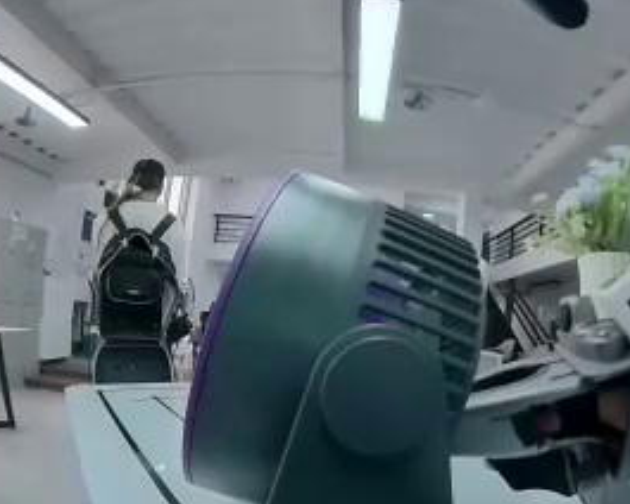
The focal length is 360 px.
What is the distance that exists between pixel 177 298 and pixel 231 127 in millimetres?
2817

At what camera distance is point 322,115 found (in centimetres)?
351.5

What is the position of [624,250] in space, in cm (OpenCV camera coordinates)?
(31.3, -2.5, 30.8)

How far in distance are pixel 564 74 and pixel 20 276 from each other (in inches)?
211.30

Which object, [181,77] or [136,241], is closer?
[136,241]

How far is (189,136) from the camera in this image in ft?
13.50

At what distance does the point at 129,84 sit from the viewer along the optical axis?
3.02 m

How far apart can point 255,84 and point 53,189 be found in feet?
10.09

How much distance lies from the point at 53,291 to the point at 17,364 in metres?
1.04

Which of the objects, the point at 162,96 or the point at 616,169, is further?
the point at 162,96

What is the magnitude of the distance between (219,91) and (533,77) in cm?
249.6

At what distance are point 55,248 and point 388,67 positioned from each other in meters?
4.30

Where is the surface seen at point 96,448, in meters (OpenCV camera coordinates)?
(-0.212, 0.166, 0.276)

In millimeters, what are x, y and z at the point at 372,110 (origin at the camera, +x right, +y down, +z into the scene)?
(398, -1051, 2725)

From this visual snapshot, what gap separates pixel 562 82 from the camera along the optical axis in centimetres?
237.5

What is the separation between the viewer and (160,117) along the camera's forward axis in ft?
12.22

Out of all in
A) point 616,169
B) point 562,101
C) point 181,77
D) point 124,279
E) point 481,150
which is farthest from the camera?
point 481,150

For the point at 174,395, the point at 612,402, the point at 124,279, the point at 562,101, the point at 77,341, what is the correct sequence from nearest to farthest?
1. the point at 612,402
2. the point at 174,395
3. the point at 124,279
4. the point at 562,101
5. the point at 77,341

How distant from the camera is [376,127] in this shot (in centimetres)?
359.5

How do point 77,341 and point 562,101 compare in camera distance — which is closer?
point 562,101

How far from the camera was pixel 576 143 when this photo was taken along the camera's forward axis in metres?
2.76

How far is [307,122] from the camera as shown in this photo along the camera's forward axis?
367.1 centimetres

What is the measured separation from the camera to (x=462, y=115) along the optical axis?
312.0cm
